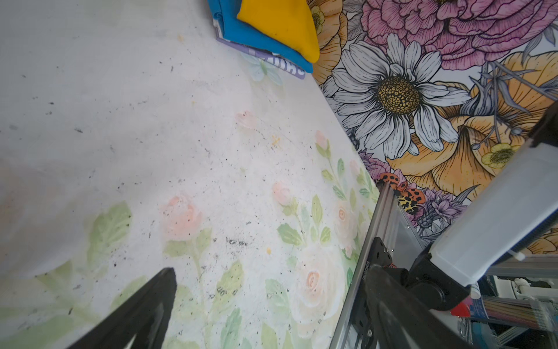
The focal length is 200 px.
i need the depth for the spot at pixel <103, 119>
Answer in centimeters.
Approximately 20.6cm
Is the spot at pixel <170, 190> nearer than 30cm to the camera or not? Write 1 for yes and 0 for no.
1
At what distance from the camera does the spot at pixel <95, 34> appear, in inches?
Approximately 8.9in
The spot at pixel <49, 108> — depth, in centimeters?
Approximately 18.2cm
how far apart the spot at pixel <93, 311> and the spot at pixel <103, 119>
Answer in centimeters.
Approximately 16.8cm
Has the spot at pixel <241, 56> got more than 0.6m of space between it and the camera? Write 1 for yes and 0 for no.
0
